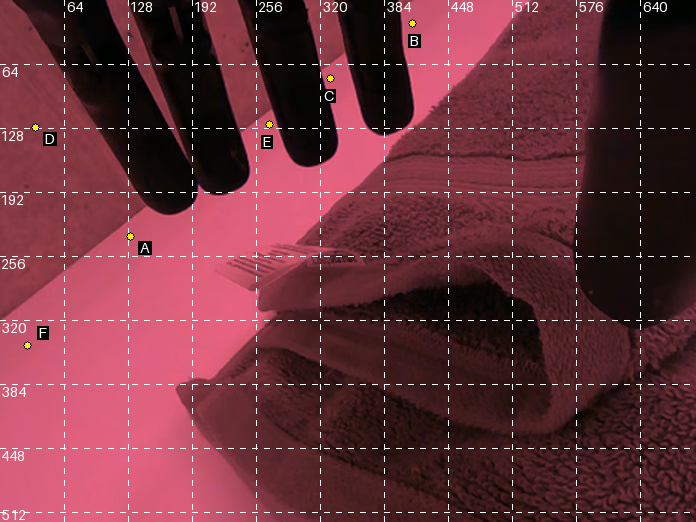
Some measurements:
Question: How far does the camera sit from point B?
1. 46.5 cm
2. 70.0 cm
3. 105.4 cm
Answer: 2

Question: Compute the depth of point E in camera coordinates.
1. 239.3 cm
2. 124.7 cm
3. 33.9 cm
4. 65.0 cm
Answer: 4

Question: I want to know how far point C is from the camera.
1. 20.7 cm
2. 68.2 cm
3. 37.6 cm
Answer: 2

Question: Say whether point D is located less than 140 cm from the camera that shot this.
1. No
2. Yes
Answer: 2

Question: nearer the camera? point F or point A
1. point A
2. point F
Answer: 2

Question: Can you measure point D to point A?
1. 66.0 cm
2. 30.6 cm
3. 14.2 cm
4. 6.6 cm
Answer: 3

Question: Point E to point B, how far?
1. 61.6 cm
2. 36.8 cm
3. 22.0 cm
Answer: 3

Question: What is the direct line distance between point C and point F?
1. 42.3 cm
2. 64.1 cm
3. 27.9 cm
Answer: 1

